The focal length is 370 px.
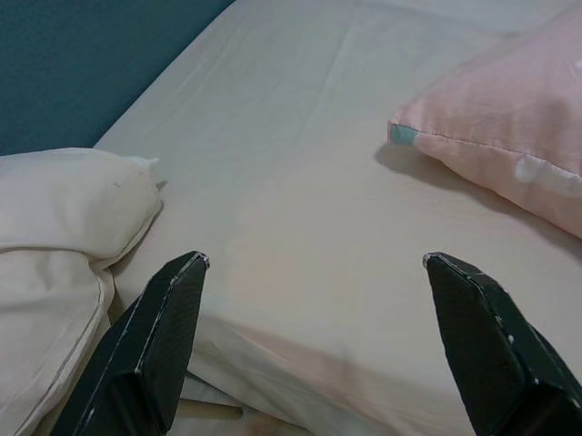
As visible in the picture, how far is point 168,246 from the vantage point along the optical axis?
41.4 centimetres

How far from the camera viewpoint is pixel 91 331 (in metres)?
0.329

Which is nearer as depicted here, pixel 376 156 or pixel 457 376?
pixel 457 376

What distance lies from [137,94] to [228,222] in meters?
0.460

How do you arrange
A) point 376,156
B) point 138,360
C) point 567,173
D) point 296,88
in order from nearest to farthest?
point 138,360
point 567,173
point 376,156
point 296,88

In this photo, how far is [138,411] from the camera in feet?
0.230

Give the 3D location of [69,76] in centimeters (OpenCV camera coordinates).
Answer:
(-35.7, -22.3, 58.6)

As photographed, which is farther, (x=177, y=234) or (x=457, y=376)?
(x=177, y=234)

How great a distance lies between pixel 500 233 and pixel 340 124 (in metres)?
0.246

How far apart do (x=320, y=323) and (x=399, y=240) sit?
0.103 meters

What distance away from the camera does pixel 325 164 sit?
433mm

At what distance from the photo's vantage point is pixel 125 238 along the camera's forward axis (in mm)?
399

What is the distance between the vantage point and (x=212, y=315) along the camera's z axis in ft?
1.135

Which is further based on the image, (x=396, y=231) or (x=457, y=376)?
(x=396, y=231)

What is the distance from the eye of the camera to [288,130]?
1.661 ft

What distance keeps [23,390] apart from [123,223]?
0.564ft

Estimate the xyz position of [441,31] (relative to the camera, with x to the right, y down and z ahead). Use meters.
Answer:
(0.241, -0.303, 0.602)

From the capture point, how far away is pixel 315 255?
35.1 cm

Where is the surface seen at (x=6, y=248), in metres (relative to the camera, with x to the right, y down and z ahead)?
(-0.229, 0.025, 0.294)

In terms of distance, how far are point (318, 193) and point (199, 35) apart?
639mm

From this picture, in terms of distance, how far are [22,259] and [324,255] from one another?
0.828 feet

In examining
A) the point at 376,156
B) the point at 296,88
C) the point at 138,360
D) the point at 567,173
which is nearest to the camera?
the point at 138,360

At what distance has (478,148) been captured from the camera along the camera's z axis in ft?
1.002
